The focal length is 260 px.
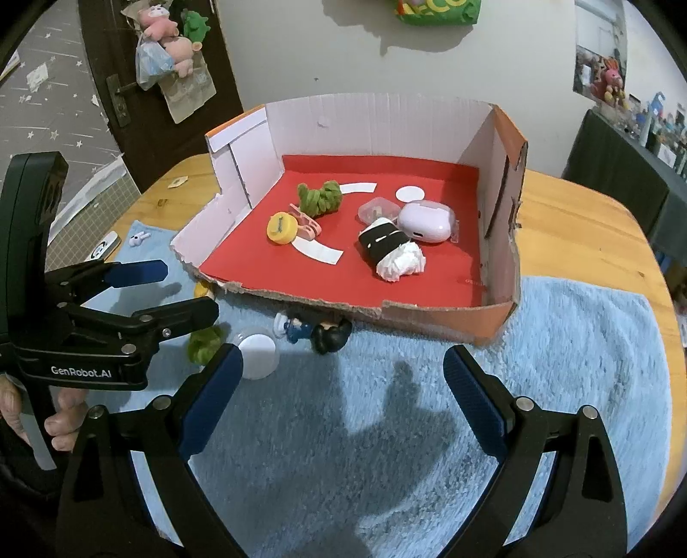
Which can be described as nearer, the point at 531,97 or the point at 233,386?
the point at 233,386

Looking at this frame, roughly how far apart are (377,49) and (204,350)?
1.290 meters

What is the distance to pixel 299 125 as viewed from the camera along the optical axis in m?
0.299

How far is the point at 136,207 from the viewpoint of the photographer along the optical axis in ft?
1.433

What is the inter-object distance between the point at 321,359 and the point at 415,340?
0.215 feet

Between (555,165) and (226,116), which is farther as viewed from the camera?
(226,116)

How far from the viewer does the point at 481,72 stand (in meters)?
0.754

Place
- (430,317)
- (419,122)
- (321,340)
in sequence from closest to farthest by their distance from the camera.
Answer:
(430,317)
(321,340)
(419,122)

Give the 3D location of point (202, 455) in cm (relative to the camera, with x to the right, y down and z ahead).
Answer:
(-9.7, 12.7, 13.3)

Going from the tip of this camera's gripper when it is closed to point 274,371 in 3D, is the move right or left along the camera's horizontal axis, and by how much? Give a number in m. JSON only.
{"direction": "left", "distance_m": 0.048}

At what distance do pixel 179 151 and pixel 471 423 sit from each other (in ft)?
4.912

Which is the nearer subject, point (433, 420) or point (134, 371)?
point (134, 371)

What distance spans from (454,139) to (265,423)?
0.315 metres

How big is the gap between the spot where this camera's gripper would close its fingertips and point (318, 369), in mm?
53

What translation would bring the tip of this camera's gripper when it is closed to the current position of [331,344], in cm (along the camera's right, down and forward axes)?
(-0.8, 0.9, 3.8)

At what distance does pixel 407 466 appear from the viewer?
0.395 feet

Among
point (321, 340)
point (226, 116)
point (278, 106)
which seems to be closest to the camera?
point (321, 340)

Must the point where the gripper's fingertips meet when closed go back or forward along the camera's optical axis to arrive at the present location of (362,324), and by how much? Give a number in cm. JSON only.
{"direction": "forward", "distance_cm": 5.8}

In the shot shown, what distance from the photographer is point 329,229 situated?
0.859 feet

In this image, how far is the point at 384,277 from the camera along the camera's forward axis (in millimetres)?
200

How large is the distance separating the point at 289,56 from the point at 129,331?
1.493 meters

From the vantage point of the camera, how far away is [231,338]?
194mm

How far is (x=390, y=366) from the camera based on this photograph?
164 millimetres

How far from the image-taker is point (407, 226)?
8.74 inches

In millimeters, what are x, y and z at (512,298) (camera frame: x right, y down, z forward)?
(93, 14, 122)

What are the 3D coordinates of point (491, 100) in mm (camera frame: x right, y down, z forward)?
(649, -751, 831)

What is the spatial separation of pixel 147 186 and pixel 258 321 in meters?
1.221
